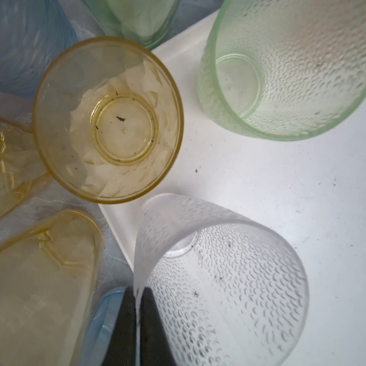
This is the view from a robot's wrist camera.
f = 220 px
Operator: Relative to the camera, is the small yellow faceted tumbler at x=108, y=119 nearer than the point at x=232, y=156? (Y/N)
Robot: Y
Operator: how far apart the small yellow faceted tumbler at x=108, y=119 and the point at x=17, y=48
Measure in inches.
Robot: 3.2
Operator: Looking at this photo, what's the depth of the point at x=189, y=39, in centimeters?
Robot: 16.7
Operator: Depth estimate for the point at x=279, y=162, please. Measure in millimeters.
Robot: 197
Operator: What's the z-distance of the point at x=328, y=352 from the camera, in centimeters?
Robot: 23.7
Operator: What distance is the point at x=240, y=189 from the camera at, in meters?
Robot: 0.196
